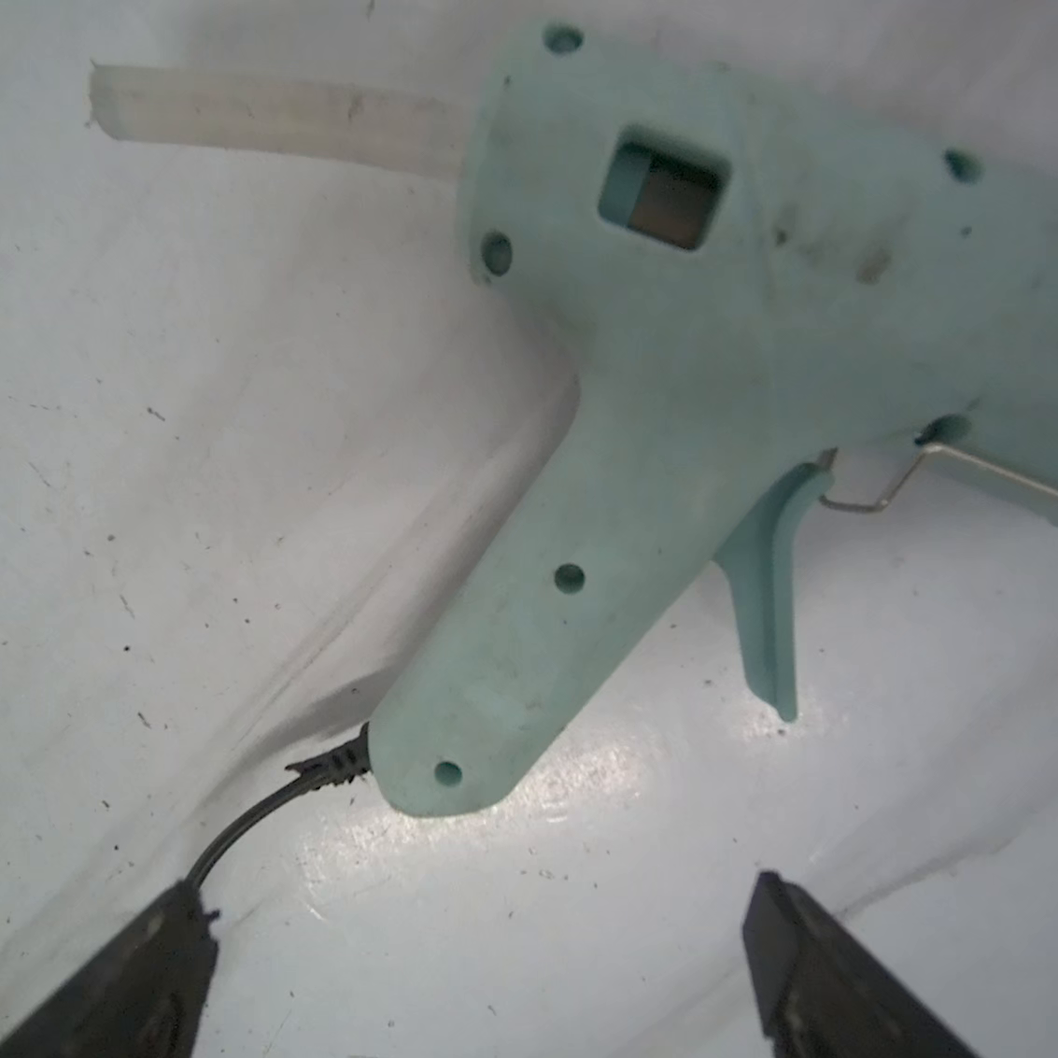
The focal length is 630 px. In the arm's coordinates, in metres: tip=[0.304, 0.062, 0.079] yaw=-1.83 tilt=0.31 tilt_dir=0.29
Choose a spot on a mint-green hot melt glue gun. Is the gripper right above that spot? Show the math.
Mint-green hot melt glue gun: at (803, 286)
Where the gripper would land: (519, 782)
Offset right in the image ≈ 0.041 m
Offset up in the image ≈ 0.087 m
Image right, in the arm's axes = (cos(yaw), sin(yaw)) = (cos(-1.83), sin(-1.83)) = (-0.256, -0.967)
Image up, in the arm's axes = (-sin(yaw), cos(yaw)) = (0.967, -0.256)
Move = offset right × image right + offset up × image up = 0.041 × (-0.256, -0.967) + 0.087 × (0.967, -0.256) = (0.074, -0.062) m
Goal = tip + move = (0.304, 0.062) + (0.074, -0.062) = (0.378, 0.000) m
Length of the move = √(0.074² + (-0.062)²) = 0.097 m
Lined up (within 0.02 m)? 0.097 ≥ 0.02, so no
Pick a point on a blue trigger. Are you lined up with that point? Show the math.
Blue trigger: at (754, 557)
Where the gripper would land: (519, 782)
Offset right in the image ≈ 0.043 m
Offset up in the image ≈ 0.046 m
Image right, in the arm's axes = (cos(yaw), sin(yaw)) = (cos(-1.83), sin(-1.83)) = (-0.256, -0.967)
Image up, in the arm's axes = (-sin(yaw), cos(yaw)) = (0.967, -0.256)
Move = offset right × image right + offset up × image up = 0.043 × (-0.256, -0.967) + 0.046 × (0.967, -0.256) = (0.033, -0.053) m
Goal = tip + move = (0.304, 0.062) + (0.033, -0.053) = (0.337, 0.009) m
Length of the move = √(0.033² + (-0.053)²) = 0.062 m
Lined up (within 0.02 m)? 0.062 ≥ 0.02, so no
